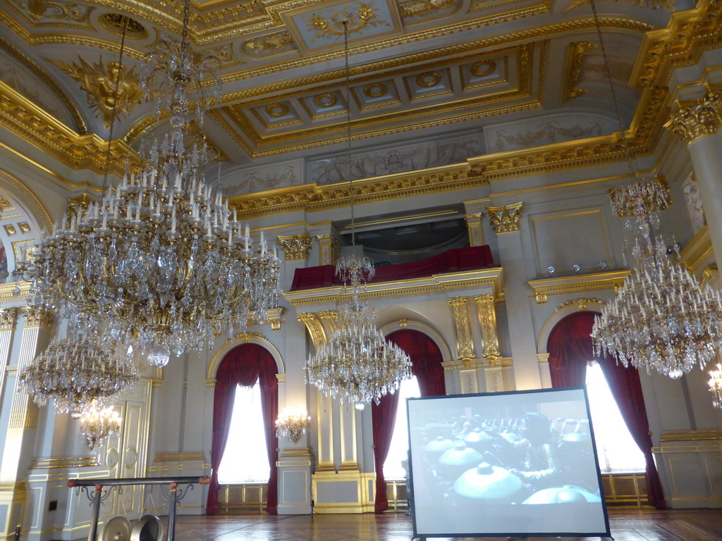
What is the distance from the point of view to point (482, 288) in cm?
977

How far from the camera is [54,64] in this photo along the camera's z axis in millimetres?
9477

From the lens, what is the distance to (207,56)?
543cm

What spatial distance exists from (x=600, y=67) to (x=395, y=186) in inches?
178

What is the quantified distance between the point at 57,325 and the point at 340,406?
17.4 feet

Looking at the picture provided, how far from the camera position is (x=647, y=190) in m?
8.04

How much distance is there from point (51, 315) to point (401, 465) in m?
6.86

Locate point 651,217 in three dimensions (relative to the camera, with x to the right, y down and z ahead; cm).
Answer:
(421, -77, 785)

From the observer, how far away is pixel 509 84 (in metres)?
10.9

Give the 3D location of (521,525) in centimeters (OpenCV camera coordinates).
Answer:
(202, 322, 682)

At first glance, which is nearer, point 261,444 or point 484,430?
point 484,430

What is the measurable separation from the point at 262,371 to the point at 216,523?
122 inches

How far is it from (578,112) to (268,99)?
6.40 m

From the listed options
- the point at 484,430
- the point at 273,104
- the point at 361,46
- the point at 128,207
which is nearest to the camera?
the point at 128,207

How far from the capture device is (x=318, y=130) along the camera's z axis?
39.7ft

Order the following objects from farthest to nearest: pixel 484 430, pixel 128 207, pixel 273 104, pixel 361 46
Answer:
pixel 273 104 > pixel 361 46 > pixel 484 430 > pixel 128 207

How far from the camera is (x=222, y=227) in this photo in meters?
5.07

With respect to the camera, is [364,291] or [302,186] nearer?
[364,291]

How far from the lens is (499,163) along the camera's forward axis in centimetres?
1111

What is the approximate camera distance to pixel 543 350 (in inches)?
396

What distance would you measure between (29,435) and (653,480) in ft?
33.7

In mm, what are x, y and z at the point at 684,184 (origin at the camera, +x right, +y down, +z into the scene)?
(5578, -1490, 9328)

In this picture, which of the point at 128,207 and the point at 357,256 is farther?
the point at 357,256
